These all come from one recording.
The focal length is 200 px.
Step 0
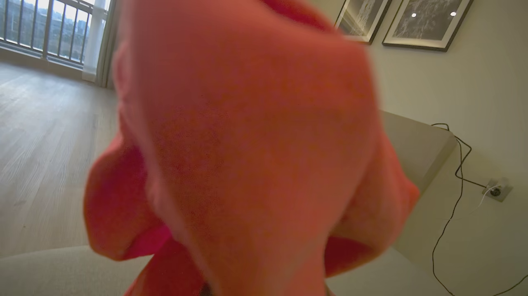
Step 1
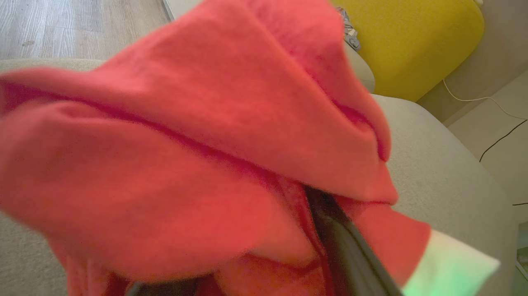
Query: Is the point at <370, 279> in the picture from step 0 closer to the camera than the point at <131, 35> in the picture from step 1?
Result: Yes
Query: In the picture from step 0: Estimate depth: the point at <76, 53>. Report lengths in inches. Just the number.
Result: 101.1
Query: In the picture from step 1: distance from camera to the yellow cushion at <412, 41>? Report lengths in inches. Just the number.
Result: 26.0
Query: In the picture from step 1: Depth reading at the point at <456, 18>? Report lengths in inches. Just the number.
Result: 22.9
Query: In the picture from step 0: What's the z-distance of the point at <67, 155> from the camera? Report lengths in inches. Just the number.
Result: 42.3
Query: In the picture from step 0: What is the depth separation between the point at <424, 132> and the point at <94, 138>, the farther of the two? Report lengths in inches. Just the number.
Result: 15.6
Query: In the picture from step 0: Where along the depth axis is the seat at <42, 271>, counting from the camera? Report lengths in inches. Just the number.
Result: 10.6
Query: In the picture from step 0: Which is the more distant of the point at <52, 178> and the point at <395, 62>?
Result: point at <395, 62>
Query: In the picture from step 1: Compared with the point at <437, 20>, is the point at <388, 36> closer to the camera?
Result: No
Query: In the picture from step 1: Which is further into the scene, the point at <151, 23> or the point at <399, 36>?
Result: point at <151, 23>
